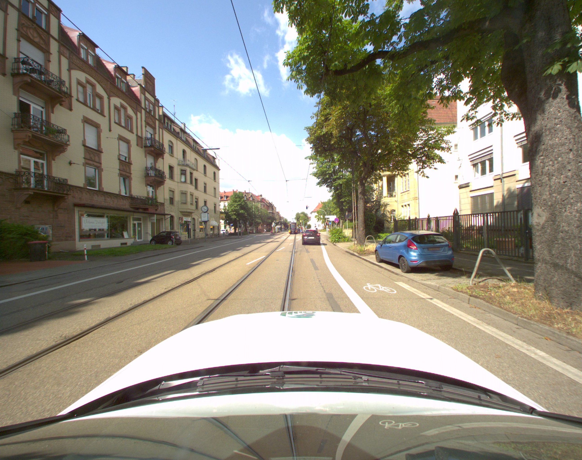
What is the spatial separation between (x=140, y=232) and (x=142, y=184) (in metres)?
5.48

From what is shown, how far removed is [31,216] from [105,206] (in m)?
5.64

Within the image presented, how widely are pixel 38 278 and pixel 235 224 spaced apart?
210ft

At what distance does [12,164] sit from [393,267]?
2249cm

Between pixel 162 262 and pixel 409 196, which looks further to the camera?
pixel 409 196

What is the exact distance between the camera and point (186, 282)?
6.64 meters

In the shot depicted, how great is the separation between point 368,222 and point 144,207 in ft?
83.1

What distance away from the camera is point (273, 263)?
9.85 metres

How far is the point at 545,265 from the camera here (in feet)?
12.2

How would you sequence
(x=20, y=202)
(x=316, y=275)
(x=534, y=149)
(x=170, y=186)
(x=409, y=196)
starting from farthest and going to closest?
(x=170, y=186), (x=409, y=196), (x=20, y=202), (x=316, y=275), (x=534, y=149)

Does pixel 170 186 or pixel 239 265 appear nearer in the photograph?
pixel 239 265

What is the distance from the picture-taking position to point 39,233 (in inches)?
483

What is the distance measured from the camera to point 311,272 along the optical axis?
7.67m

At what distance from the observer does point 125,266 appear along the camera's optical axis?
405 inches

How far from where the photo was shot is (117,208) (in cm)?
2002

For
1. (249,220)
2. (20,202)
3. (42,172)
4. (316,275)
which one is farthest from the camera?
(249,220)

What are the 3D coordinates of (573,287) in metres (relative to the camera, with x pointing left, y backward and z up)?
(-4.39, -3.43, -0.92)

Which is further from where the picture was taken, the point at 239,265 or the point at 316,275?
the point at 239,265

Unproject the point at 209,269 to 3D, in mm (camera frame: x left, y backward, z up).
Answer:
(3389, -8634, -1613)

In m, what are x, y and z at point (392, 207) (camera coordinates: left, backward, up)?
(-13.92, -31.20, 2.95)

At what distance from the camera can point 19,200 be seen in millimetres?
13517

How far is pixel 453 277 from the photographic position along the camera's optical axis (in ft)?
21.6

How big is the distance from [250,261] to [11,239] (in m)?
13.4
